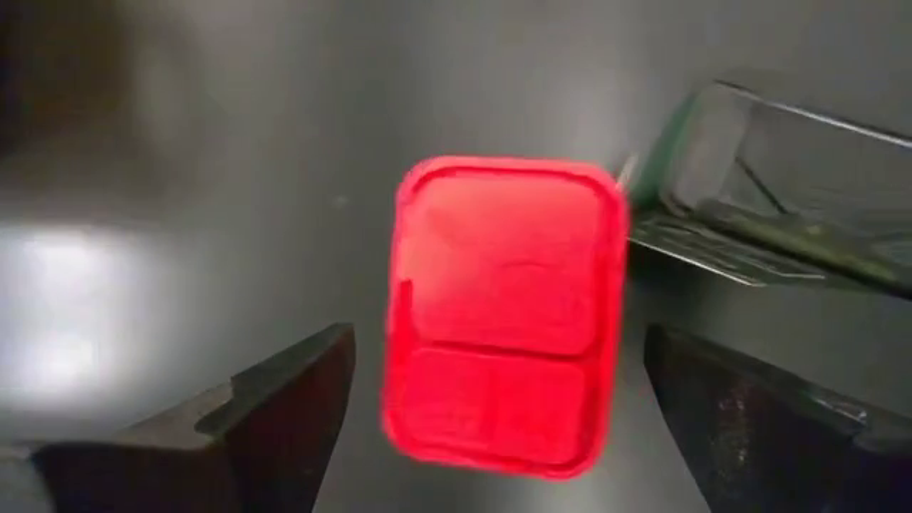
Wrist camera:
fingers-to-green tin near x=771, y=185 vertical offset, gripper frame (inches; count up as positive) = 1.0
range to the red square lid near x=508, y=314 from gripper tips (inches) = 0.6
the green tin near x=771, y=185 lateral offset from jaws (inches; use signs: + is left) = -3.9
